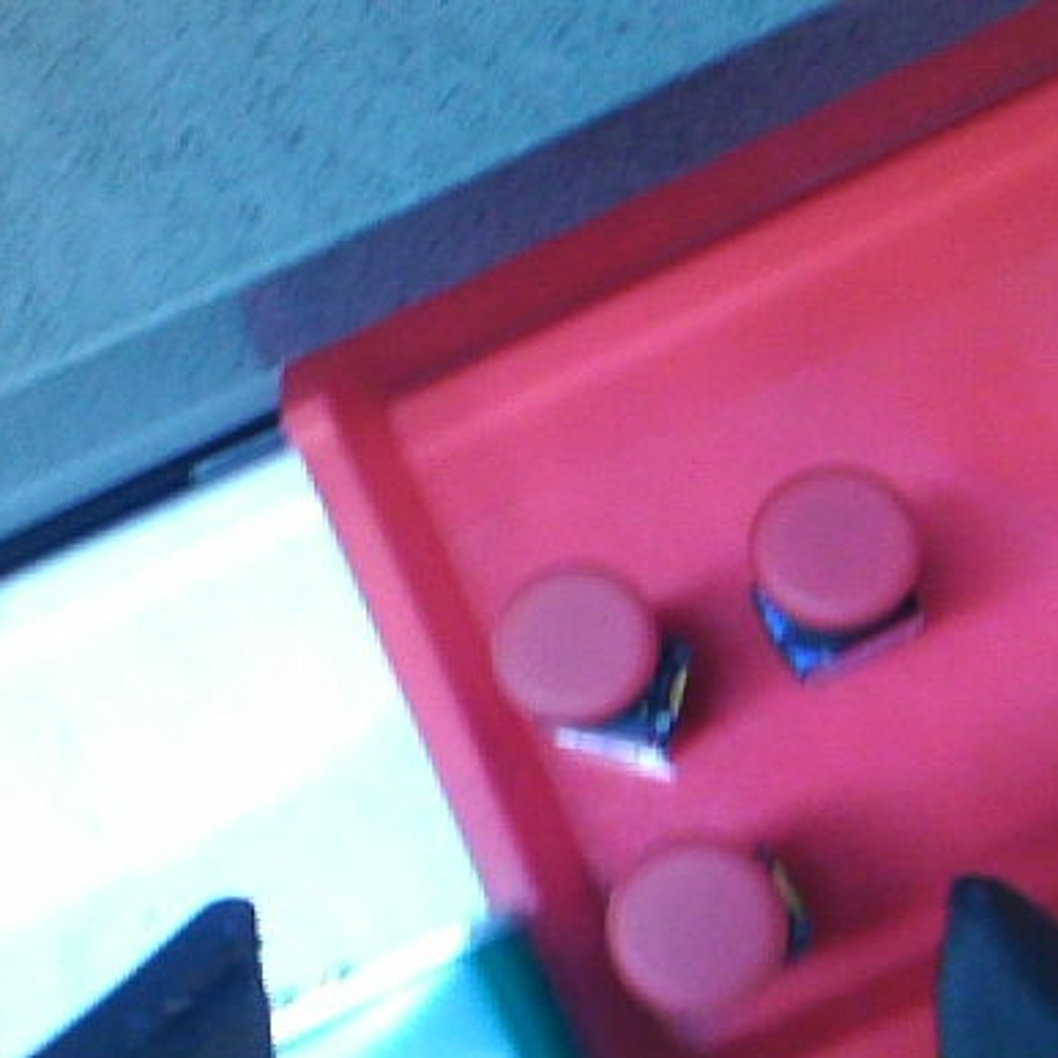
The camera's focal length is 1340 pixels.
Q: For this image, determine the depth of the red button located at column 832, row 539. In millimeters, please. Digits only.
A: 297
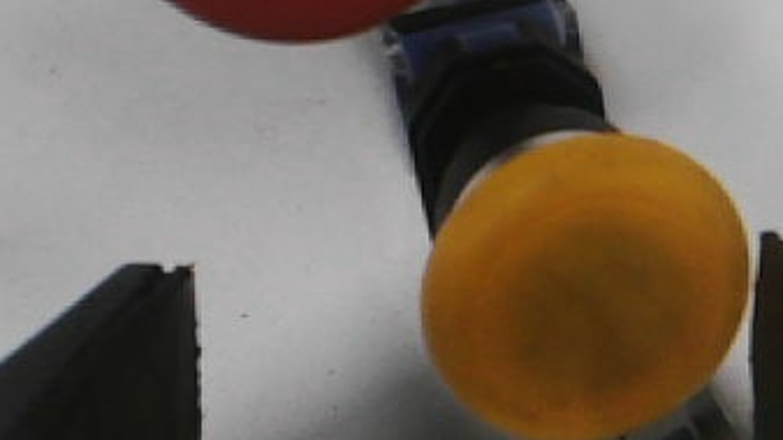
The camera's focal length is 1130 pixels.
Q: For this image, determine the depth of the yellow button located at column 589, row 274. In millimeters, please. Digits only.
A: 125
